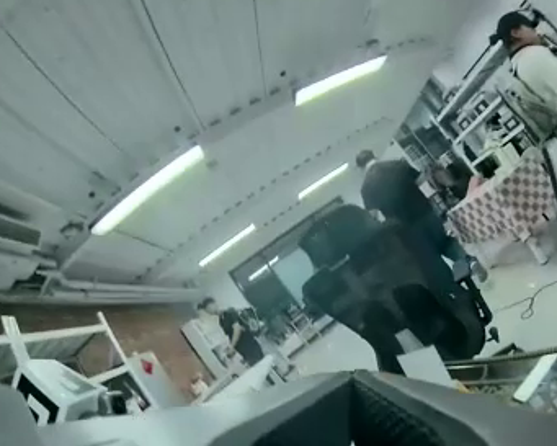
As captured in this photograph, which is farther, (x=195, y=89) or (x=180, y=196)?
(x=180, y=196)

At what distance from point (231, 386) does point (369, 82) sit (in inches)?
158.33

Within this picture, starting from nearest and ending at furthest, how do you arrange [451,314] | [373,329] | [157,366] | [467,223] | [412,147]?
[451,314], [373,329], [467,223], [157,366], [412,147]

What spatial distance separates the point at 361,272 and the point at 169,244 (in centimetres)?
377.8

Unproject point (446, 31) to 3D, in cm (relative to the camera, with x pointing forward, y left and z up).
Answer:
(258.6, -221.1, 294.8)

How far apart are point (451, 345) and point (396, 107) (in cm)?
484.2

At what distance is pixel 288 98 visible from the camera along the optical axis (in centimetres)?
258.6

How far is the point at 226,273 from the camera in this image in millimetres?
4653

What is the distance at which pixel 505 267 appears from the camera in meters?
1.60

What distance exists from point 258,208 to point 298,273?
140.1cm

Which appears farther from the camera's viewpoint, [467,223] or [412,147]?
[412,147]

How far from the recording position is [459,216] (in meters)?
1.92

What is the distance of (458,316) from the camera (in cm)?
69.2

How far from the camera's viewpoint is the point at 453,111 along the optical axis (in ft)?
9.57

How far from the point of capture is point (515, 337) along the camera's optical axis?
889 mm

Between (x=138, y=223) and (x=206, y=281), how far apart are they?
1.96 metres

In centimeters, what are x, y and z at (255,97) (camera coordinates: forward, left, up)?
(254.3, 28.4, 131.5)

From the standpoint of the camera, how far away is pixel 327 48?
2356mm

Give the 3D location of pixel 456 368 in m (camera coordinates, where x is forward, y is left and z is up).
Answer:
(0.403, -0.393, -0.339)

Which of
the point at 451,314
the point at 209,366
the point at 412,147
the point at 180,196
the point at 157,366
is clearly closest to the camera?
the point at 451,314

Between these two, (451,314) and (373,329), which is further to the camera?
(373,329)

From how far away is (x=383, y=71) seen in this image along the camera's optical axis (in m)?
3.08

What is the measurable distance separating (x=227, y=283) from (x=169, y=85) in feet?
11.42
